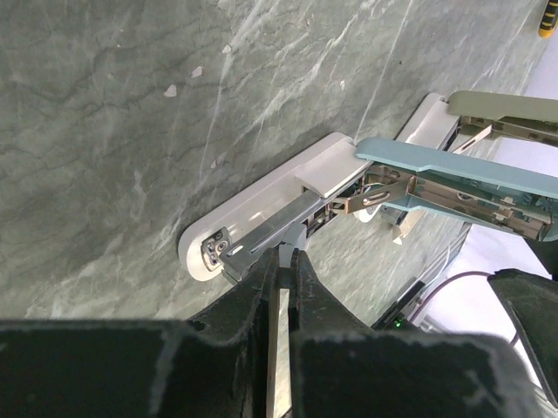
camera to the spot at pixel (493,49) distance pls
Roughly 0.32 m
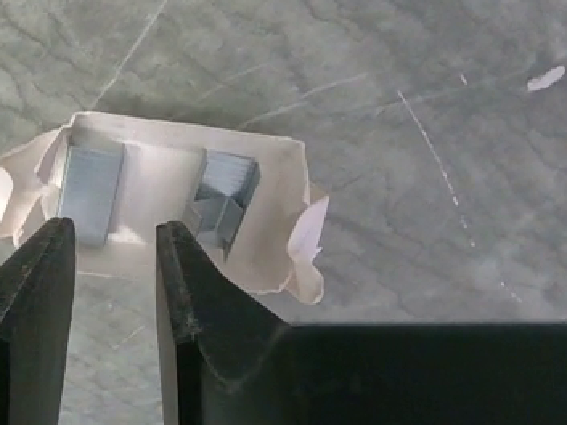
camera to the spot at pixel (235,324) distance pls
Roughly 0.09 m
